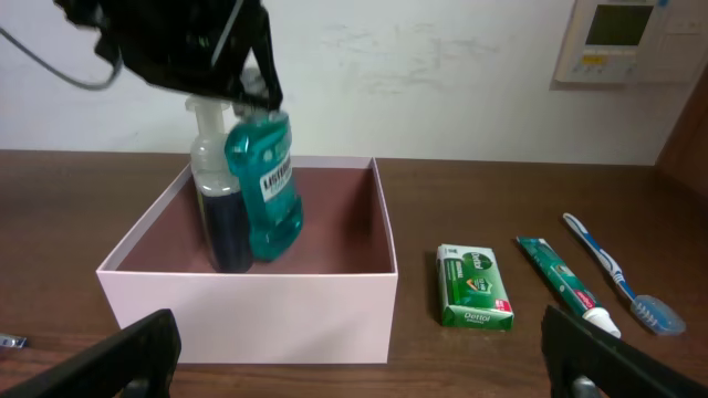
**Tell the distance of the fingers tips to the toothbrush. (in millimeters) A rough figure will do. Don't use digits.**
three hundred fifty-one millimetres

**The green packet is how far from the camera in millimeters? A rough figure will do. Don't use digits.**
three hundred eight millimetres

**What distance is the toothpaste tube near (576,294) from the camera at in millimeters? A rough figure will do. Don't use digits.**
three hundred twenty millimetres

